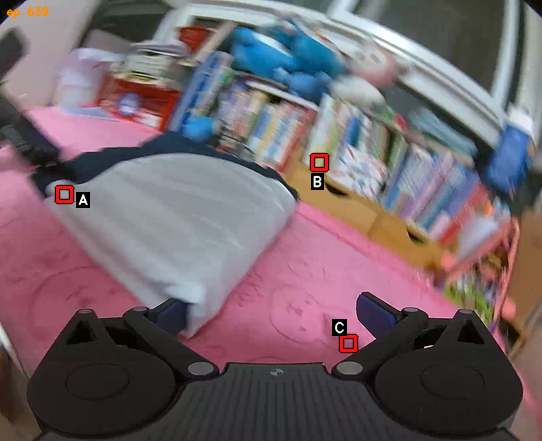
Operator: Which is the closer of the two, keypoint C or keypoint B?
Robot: Keypoint C.
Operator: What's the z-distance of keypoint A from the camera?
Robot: 15.7cm.
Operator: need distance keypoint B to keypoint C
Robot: 53.7cm.
